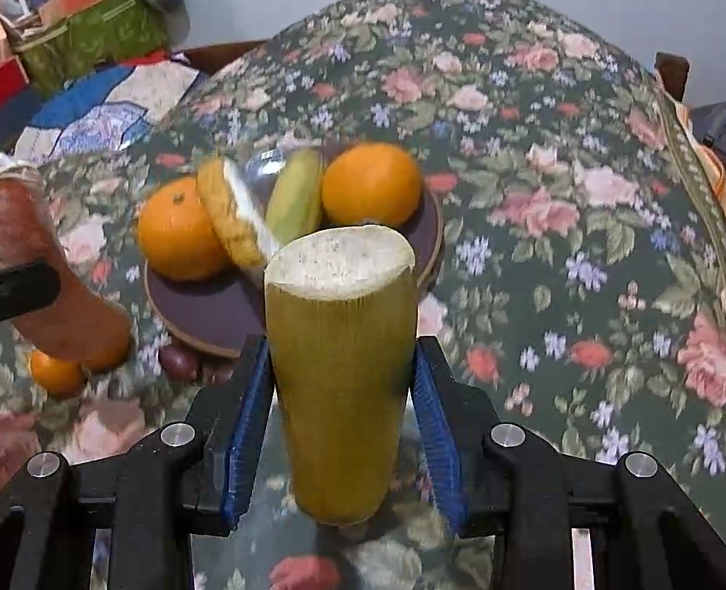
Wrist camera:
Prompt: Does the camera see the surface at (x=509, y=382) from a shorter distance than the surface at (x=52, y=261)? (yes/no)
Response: No.

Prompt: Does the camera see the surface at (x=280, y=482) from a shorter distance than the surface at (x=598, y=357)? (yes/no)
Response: Yes.

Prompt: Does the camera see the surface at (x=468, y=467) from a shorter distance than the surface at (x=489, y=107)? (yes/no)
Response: Yes.

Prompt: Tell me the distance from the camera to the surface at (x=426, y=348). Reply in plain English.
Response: The camera is 11.5 cm from the surface at (x=426, y=348).

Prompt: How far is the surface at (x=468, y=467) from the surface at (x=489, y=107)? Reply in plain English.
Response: Approximately 40.4 cm.

